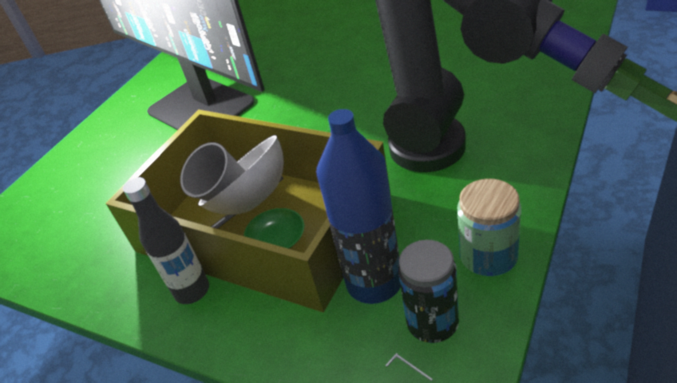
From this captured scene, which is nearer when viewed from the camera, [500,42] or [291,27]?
[500,42]

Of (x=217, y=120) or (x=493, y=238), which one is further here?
(x=217, y=120)

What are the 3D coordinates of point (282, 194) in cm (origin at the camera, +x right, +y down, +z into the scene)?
(-10.3, 0.5, 107.6)

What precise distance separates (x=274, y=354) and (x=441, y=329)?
23.9 cm

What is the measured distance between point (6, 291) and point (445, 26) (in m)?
1.08

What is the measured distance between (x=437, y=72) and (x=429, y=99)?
0.05 metres

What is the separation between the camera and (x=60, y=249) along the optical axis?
107.3 cm

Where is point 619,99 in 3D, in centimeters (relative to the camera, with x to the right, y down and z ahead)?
(117.6, -38.5, 246.7)

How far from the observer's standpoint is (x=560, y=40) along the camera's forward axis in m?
0.85

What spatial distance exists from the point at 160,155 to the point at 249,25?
687 millimetres

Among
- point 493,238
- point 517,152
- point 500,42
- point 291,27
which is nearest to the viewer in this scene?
point 493,238

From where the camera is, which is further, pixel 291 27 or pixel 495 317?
pixel 291 27

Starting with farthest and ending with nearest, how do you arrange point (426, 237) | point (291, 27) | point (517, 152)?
point (291, 27), point (517, 152), point (426, 237)

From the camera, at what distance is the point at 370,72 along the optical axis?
1.33 m

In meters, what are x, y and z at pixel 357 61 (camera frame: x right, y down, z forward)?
(0.044, -0.304, 1.373)

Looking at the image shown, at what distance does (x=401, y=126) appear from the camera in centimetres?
101.7

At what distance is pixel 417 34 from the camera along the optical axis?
91.0cm

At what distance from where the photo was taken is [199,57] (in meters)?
1.18

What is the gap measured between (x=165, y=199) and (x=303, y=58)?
1.770 ft

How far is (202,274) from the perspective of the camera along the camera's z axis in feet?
3.04

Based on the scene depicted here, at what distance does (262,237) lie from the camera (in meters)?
1.00

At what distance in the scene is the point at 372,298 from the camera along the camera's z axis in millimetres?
863

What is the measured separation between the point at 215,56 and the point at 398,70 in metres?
0.38
